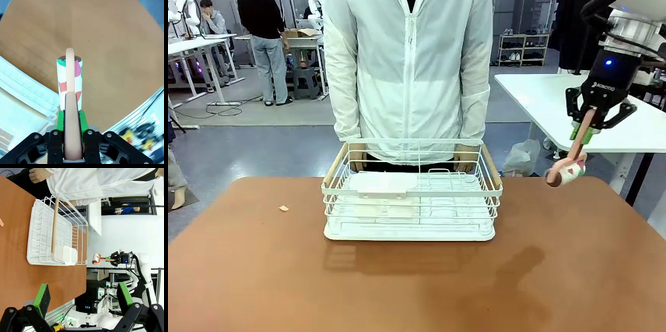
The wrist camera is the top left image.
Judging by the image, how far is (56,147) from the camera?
0.083m

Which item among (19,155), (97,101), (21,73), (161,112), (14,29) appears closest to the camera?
(19,155)

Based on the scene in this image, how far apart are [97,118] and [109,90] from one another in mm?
145

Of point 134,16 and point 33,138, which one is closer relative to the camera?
point 33,138

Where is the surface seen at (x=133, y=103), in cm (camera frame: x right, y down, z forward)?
(19.9, 8.3, 45.0)

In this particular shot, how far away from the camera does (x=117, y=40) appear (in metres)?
0.336

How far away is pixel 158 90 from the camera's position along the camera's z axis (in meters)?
0.495

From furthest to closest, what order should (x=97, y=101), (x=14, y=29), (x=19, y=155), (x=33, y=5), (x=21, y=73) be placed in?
(x=97, y=101)
(x=21, y=73)
(x=14, y=29)
(x=33, y=5)
(x=19, y=155)

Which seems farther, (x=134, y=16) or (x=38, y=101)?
(x=38, y=101)

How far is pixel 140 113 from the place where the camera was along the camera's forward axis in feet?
1.936

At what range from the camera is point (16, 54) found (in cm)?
37.0

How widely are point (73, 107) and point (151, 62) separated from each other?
34.3 cm

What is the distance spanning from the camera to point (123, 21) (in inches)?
12.09

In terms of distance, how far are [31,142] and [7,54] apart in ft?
1.269

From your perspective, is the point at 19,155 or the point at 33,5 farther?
the point at 33,5

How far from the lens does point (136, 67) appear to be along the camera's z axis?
374 millimetres

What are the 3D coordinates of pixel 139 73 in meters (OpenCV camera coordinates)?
(0.193, -0.030, 0.383)

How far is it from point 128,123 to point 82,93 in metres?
0.375

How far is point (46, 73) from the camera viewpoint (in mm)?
403

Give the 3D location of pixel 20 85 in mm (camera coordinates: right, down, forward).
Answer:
(-229, 12, 429)

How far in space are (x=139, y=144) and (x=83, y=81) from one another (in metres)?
0.697

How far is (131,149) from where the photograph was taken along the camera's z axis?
0.084 metres

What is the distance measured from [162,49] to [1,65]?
56.7 centimetres
